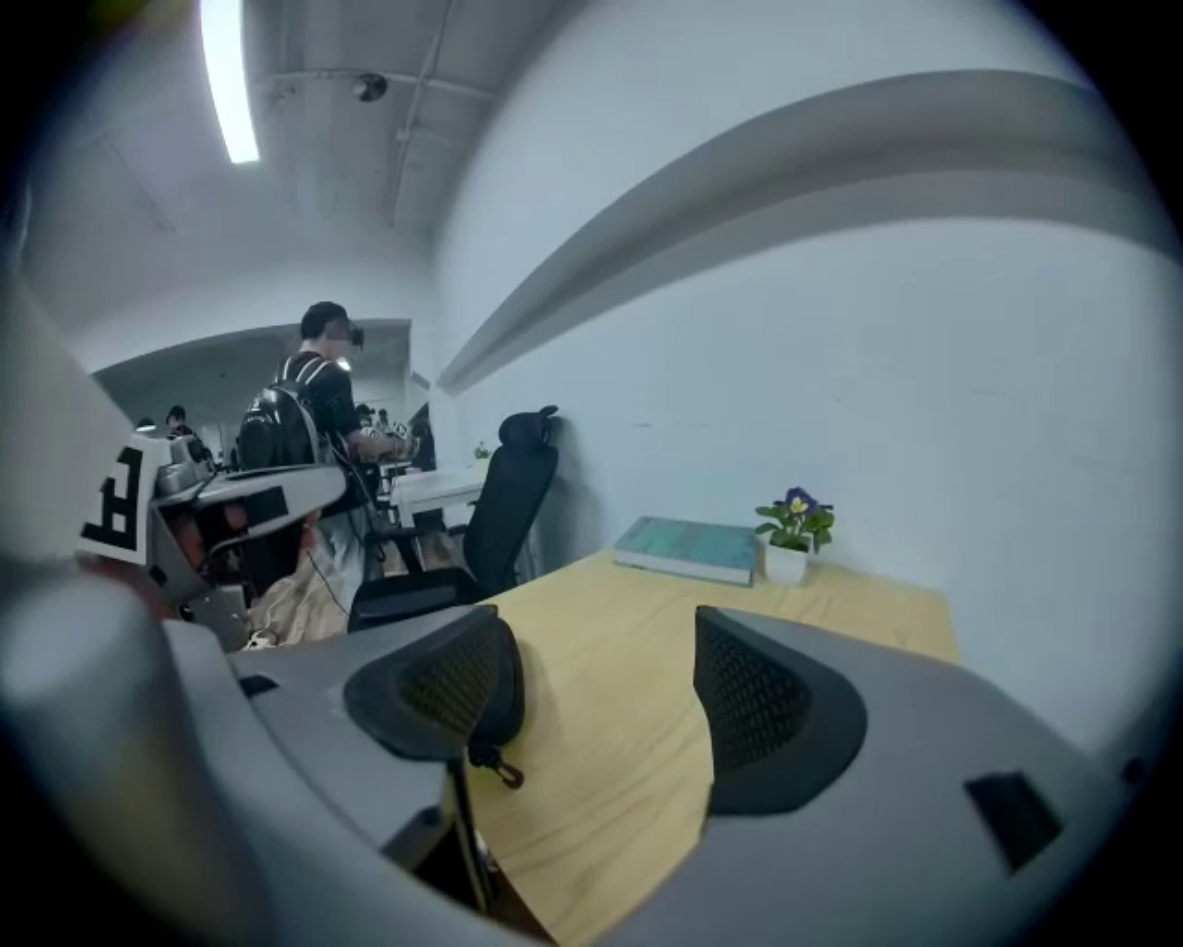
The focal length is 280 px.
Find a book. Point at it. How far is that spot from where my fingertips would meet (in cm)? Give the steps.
Where the fingertips would meet: at (575, 601), depth ~ 10.7 cm
Book: at (679, 548), depth ~ 48.5 cm
Ahead = object depth - fingertip depth = 48.5 - 10.7 = 37.8 cm
Right of the fingertips ~ 16.4 cm
Down from the fingertips ~ 9.0 cm
Distance = sqrt(ahead**2 + right**2 + down**2) = sqrt(37.8**2 + 16.4**2 + 9.0**2) = 42.2 cm
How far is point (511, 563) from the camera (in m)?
0.846
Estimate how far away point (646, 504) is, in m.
0.783
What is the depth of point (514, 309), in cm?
104.3
